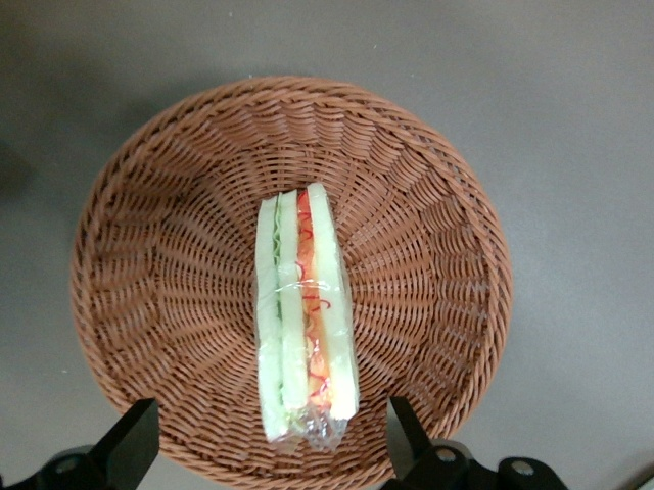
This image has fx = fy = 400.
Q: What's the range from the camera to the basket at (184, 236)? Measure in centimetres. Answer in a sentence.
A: That's 29.4 cm.
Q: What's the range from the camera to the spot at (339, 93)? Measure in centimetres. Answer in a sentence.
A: That's 23.2 cm.
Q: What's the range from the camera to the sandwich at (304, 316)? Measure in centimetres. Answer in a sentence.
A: That's 21.7 cm.
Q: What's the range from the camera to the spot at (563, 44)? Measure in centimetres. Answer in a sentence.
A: That's 27.8 cm.
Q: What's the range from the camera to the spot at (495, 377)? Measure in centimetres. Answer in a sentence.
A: That's 32.8 cm.
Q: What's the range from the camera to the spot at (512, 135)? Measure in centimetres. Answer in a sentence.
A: That's 29.0 cm.
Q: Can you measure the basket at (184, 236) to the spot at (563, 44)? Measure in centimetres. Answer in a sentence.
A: They're about 30.5 cm apart.
